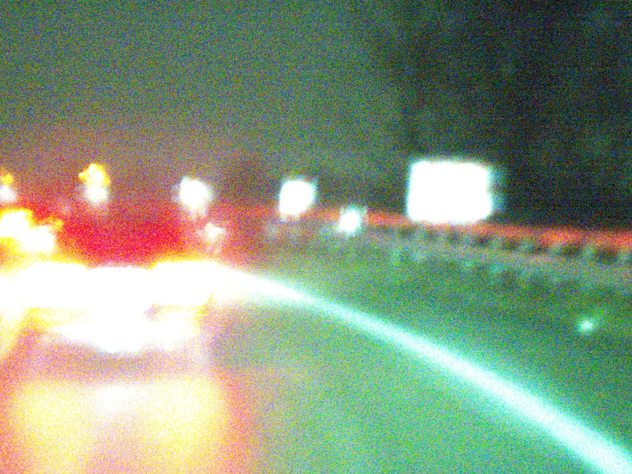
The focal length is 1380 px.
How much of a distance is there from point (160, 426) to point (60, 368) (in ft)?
8.11

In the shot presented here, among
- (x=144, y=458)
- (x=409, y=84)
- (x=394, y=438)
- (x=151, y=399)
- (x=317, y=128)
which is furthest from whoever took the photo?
(x=317, y=128)

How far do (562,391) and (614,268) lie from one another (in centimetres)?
792

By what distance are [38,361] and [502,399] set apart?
4104 millimetres

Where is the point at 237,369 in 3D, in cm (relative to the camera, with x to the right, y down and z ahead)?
(-73, 124, 1292)

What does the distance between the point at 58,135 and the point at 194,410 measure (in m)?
46.6

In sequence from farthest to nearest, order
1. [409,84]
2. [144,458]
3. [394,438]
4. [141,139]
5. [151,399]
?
[141,139] > [409,84] > [151,399] > [394,438] > [144,458]

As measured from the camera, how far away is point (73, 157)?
48.9 meters

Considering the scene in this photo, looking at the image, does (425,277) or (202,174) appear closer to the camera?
(425,277)

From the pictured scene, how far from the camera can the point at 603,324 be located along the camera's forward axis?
17016 mm

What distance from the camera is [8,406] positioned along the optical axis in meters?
11.0

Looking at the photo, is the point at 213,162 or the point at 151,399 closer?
the point at 151,399

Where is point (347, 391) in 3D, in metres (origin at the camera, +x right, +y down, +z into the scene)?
(0.27, 1.30, 11.65)

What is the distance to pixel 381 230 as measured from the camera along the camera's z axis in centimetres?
3055

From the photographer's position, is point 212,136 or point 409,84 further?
point 212,136

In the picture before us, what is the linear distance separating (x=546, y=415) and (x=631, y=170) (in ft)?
143

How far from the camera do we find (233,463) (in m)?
8.49

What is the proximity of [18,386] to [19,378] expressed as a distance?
0.47 feet

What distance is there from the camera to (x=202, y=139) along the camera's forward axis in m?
42.2

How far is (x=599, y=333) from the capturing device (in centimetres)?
1669

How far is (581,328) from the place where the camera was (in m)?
17.4

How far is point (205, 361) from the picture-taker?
12.4m

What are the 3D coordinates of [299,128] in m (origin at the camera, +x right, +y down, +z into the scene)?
(-0.41, -2.76, 35.26)
